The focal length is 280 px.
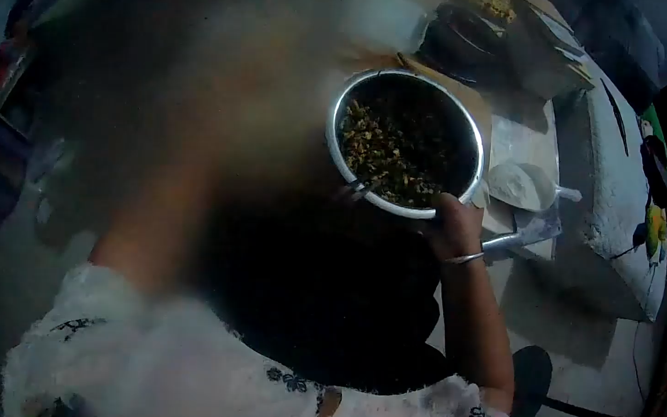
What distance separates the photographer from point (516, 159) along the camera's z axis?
0.559 m

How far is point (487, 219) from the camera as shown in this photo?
497mm

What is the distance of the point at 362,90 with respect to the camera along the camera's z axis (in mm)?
481

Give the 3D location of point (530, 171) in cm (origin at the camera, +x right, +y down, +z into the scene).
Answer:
(44.3, -8.6, 52.4)

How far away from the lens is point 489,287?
1.031 feet

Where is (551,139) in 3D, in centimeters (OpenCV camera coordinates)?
(61.4, -20.0, 60.7)

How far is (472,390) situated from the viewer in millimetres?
204

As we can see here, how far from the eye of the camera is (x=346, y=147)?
1.318 ft

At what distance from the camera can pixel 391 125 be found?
0.473m

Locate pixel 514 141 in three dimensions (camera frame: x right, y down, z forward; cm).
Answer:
(44.0, -16.7, 57.7)

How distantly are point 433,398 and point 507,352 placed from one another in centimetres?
16.6

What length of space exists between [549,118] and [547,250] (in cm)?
41.2

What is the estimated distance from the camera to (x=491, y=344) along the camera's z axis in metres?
0.284

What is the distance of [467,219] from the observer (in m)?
0.468
